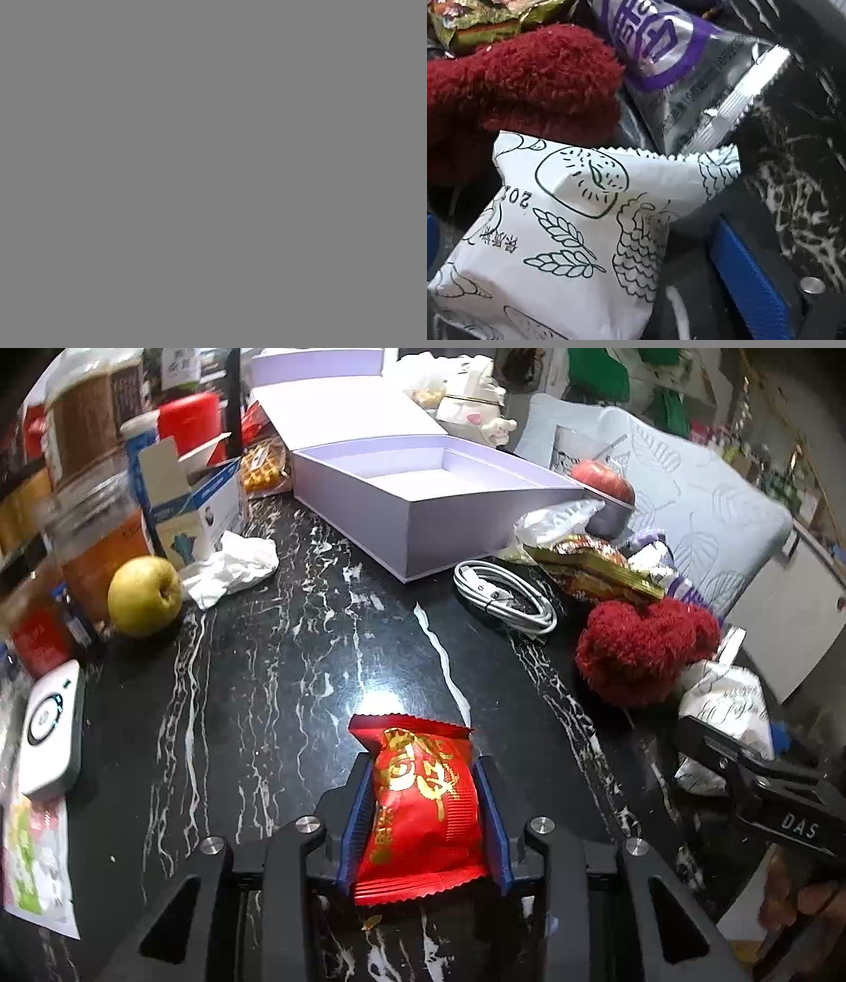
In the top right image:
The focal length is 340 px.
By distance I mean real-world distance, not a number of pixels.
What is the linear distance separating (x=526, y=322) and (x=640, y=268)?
0.115 ft

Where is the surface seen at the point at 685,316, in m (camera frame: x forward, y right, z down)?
(0.113, 0.019, 0.053)

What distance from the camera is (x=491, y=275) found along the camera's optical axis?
7.4cm

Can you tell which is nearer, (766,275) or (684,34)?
(766,275)

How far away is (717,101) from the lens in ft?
0.433

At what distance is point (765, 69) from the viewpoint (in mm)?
122

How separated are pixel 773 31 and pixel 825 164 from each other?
0.327 ft

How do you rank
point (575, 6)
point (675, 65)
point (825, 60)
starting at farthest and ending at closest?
point (825, 60) > point (575, 6) > point (675, 65)

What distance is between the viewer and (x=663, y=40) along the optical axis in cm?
12.7

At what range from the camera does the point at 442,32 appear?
116 mm

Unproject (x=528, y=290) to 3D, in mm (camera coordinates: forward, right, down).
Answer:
(73, -24, 29)

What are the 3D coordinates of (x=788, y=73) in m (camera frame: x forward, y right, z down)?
(0.174, 0.088, -0.050)

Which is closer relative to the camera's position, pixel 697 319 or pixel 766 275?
pixel 766 275

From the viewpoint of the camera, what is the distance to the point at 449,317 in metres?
0.095

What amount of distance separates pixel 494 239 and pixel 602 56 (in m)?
0.073

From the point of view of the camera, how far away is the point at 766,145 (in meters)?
0.150

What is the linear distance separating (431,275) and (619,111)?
103mm

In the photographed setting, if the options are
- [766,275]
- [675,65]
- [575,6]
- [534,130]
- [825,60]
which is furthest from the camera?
[825,60]

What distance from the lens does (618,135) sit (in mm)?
155

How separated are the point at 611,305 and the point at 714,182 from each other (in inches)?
1.87

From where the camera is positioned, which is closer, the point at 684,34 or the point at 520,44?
the point at 520,44

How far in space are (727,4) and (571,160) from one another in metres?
0.189

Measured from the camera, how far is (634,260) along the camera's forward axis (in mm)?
93
